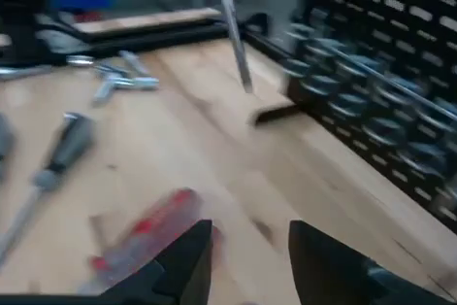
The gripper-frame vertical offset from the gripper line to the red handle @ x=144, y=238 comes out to 7 cm down.
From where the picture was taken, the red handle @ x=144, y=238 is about 24 cm away.
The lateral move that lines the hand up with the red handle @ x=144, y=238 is 7 cm left.
